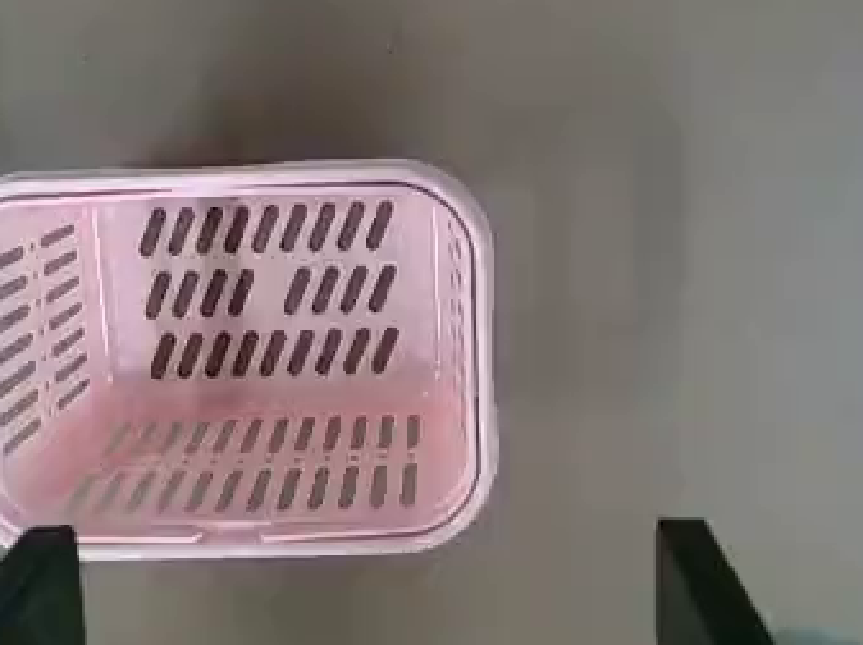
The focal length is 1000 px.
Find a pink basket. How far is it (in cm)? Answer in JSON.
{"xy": [226, 362], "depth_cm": 64.5}
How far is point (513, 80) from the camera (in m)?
0.612
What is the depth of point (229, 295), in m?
0.638
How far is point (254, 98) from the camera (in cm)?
62.0
